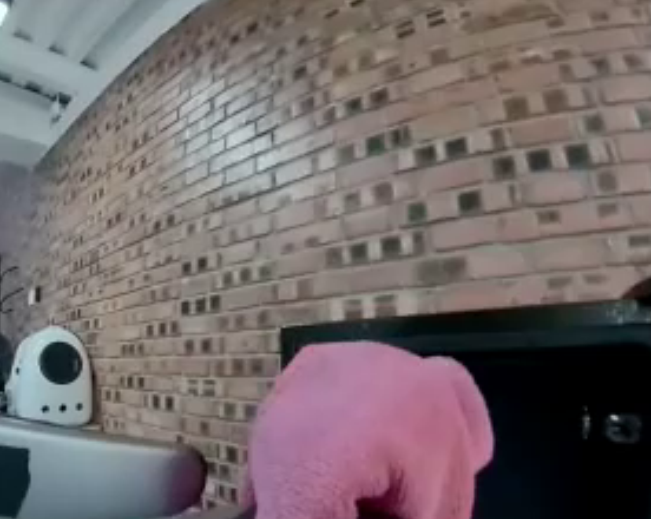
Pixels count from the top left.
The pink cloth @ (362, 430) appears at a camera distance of 3.4 inches.
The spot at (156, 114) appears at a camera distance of 51.8 inches.
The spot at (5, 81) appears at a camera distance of 72.7 inches.
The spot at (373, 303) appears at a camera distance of 28.5 inches.
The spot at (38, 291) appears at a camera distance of 69.6 inches.
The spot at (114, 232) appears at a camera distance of 52.3 inches.
